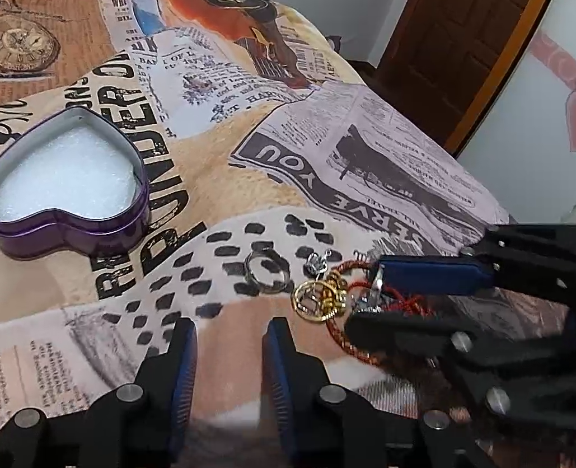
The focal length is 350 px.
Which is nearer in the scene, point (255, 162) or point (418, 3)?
point (255, 162)

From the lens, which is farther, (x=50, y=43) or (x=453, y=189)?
(x=50, y=43)

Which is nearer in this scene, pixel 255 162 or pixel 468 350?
pixel 468 350

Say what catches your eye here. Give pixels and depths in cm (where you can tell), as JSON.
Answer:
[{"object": "red cord bracelet", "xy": [337, 329]}, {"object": "purple heart-shaped tin", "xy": [65, 229], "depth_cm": 15.3}, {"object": "small silver charm", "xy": [315, 265], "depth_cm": 17.0}, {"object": "silver ring", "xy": [265, 270]}, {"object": "newspaper-print bedspread", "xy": [345, 173], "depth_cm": 25.1}, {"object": "gold ring", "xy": [318, 302]}]

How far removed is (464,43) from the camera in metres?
1.506

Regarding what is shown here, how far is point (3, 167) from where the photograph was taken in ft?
0.493

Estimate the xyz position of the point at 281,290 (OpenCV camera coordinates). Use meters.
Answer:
(-0.003, 0.025, 0.153)

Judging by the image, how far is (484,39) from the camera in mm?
1402

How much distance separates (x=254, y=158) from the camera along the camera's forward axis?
0.215 m

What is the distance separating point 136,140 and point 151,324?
0.149 meters

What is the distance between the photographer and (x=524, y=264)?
13.0 cm

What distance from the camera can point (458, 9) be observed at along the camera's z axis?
1.454m

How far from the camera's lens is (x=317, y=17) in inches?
64.06

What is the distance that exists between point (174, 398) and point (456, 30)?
2.116m

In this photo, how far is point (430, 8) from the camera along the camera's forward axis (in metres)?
1.586

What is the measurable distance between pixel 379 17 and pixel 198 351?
7.629 ft

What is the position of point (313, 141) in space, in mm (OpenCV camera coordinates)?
(20, -70, 254)

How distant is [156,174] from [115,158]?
1.51 inches
